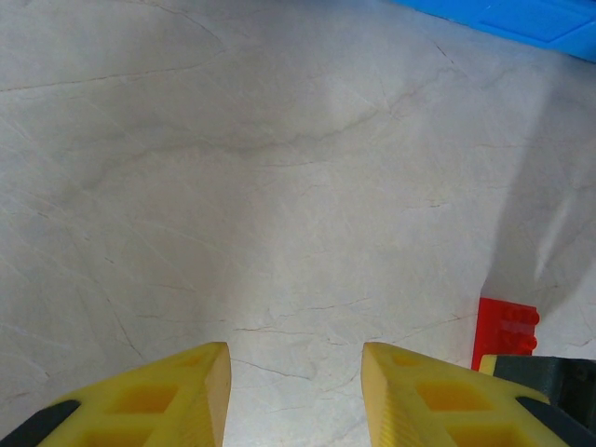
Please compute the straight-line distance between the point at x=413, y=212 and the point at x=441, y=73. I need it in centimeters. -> It comes to 10.7 cm.
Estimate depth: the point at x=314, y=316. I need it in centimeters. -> I'd estimate 22.3 cm.
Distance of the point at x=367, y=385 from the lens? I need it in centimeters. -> Somewhere near 8.6 cm.
